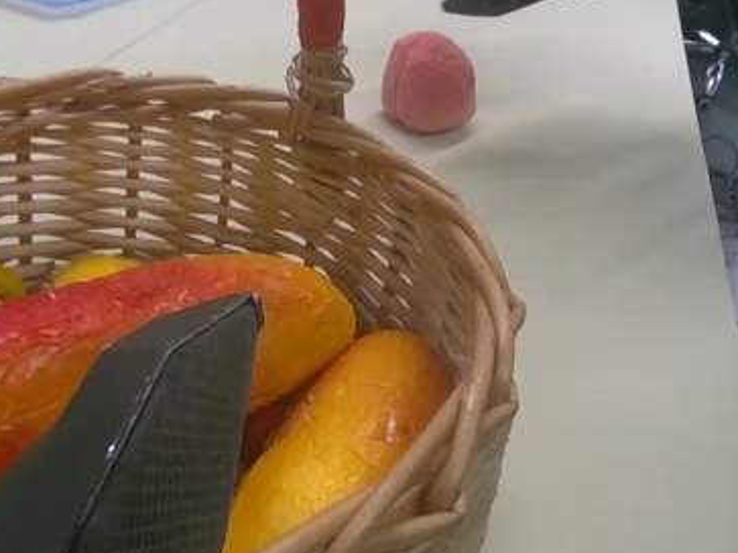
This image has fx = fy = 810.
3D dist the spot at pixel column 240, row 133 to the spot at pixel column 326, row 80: 0.042 meters.
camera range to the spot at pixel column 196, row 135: 0.261 meters.
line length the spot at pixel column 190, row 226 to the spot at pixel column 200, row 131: 0.035 meters.
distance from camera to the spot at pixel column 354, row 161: 0.238 meters.
